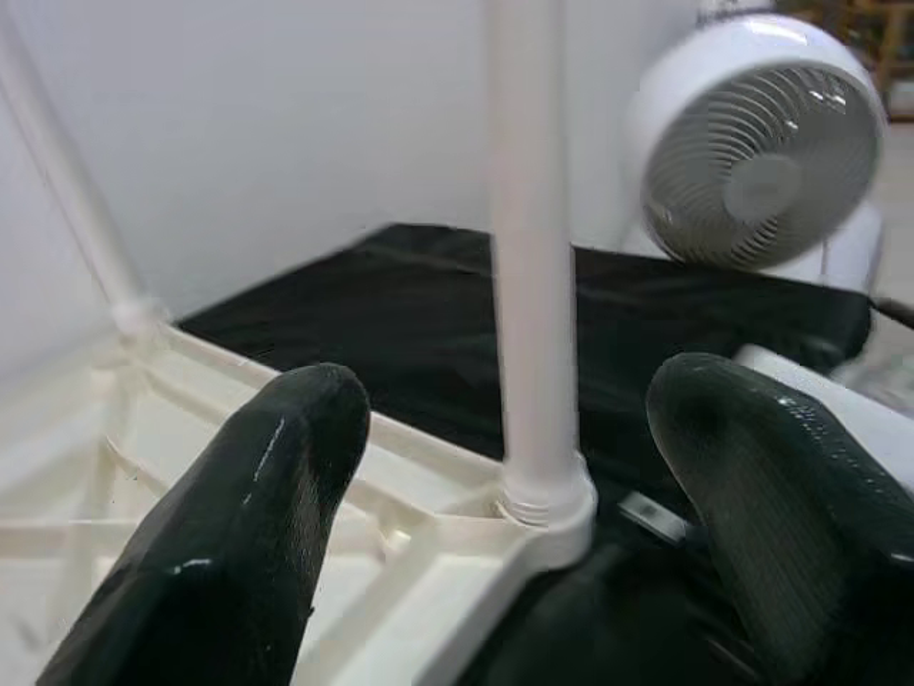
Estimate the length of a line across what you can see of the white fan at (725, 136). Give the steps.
Real size ≈ 24.0 cm
Edges: (627, 119), (878, 163)
Apparent size = sqrt((878 - 627)^2 + (163 - 119)^2) = 255 px
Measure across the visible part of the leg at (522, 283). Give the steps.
Real size ≈ 3.2 cm
Edges: (495, 284), (573, 282)
Apparent size = sqrt((573 - 495)^2 + (284 - 282)^2) = 78 px
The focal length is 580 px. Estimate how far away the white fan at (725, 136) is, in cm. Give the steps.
Depth = focal length * real size / apparent size = 580 * 24.0 / 255 = 54.6 cm
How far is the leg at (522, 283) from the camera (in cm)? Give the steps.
Depth = focal length * real size / apparent size = 580 * 3.2 / 78 = 23.8 cm
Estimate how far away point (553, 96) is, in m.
0.196
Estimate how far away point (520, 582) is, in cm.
27.6
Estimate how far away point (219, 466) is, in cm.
6.5
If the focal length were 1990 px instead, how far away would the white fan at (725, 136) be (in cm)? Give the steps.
Depth = focal length * real size / apparent size = 1990 * 24.0 / 255 = 187.3 cm
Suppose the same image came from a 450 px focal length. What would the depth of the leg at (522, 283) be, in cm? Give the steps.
Depth = focal length * real size / apparent size = 450 * 3.2 / 78 = 18.5 cm
